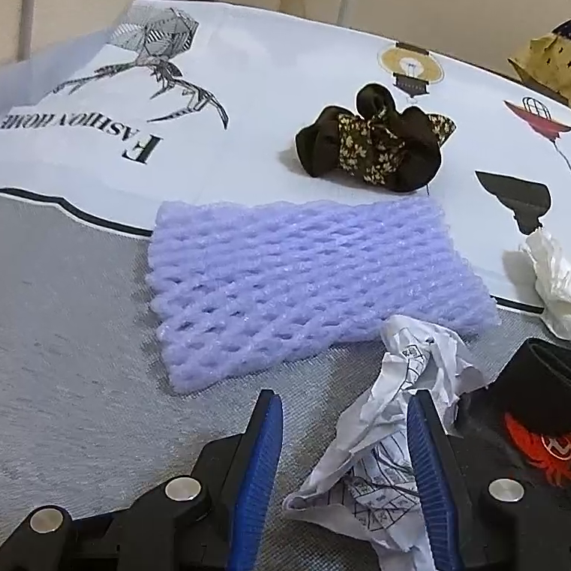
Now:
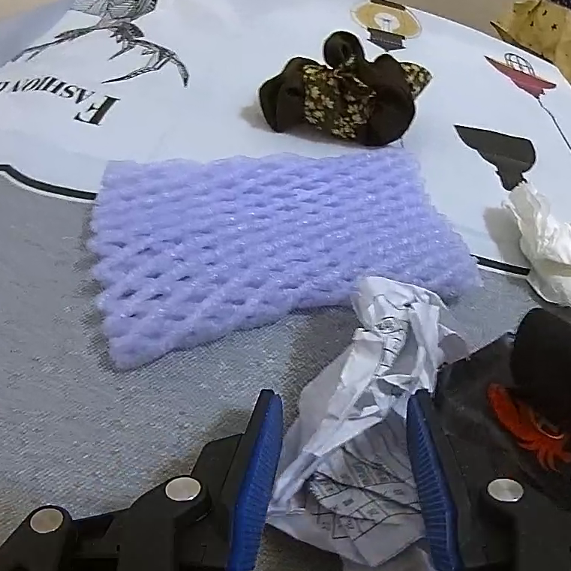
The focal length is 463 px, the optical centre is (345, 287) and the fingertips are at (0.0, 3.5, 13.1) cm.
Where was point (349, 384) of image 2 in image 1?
[377, 396]
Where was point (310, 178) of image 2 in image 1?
[346, 224]
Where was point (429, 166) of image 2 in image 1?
[452, 211]
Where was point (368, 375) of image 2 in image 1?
[394, 389]
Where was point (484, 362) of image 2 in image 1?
[499, 388]
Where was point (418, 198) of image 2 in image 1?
[443, 243]
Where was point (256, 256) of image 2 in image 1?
[301, 295]
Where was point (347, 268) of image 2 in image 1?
[381, 308]
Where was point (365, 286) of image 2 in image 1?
[394, 321]
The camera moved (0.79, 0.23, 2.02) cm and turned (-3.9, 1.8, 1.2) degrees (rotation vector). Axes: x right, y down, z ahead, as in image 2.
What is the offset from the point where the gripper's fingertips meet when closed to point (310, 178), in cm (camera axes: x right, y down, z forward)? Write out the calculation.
In image 1: (346, 224)
Lens distortion: small
With the camera's turn undone = (346, 224) rotated by (3.9, -1.8, -1.2) degrees = (330, 192)
Shift in x = 330 - 310 = 20 px
Pixels from centre = 330 - 345 = -15 px
Depth = (focal length * move right - pixels from centre * move ahead) / shift = (463 * 0.79 - (-15) * 2.02) / 20 = (365.77 - (-30.3)) / 20 = 396.07 / 20 = 19.8 cm
Right of the camera = (x - centre x) * depth / focal length = (310 - 345) * 19.8 / 463 = -1.5 cm
Down from the camera = (y - centre y) * depth / focal length = (178 - 287) * 19.8 / 463 = -4.7 cm
Offset = (right, down, depth) - fingertips = (-1.5, -4.7, 19.8) - (0.0, 3.5, 13.1) = (-1.5, -8.2, 6.7) cm
Between the fingers? no
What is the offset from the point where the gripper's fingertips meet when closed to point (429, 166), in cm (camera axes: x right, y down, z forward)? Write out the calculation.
In image 1: (452, 211)
Lens distortion: too large to triangulate
Depth by eye ~ 24.5 cm
Right of the camera ~ 4.6 cm
Down from the camera ~ -6.6 cm
Offset = (right, down, depth) - fingertips = (4.6, -6.6, 24.5) - (0.0, 3.5, 13.1) = (4.6, -10.1, 11.4) cm
Between the fingers? no
